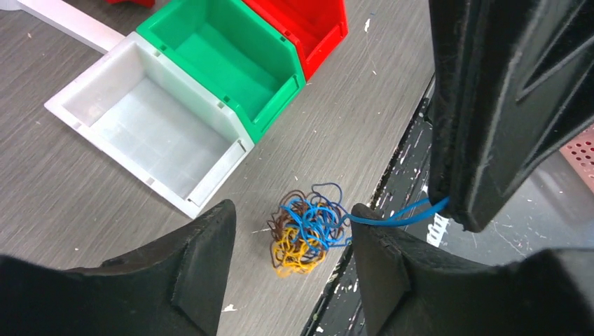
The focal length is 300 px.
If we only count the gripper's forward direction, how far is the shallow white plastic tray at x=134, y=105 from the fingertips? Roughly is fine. 0.23 meters.
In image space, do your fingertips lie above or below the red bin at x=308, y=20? Below.
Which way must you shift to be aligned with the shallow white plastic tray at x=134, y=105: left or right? Left.
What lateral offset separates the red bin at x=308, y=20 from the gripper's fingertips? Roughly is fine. Right 0.02 meters.
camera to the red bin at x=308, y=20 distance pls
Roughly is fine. 0.48 meters.
